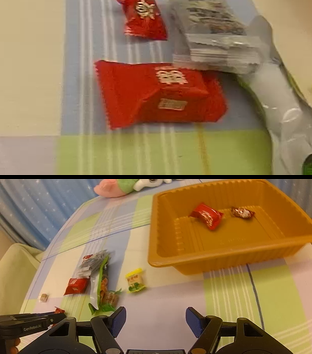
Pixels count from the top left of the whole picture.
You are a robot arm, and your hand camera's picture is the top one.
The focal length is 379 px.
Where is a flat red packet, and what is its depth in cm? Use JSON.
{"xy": [158, 94], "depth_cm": 18.8}
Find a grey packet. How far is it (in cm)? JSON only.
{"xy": [211, 29], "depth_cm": 19.8}
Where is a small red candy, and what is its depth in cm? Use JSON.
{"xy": [141, 15], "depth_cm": 23.3}
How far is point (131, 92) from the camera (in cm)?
19.1
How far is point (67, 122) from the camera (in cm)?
20.4
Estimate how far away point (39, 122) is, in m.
0.203
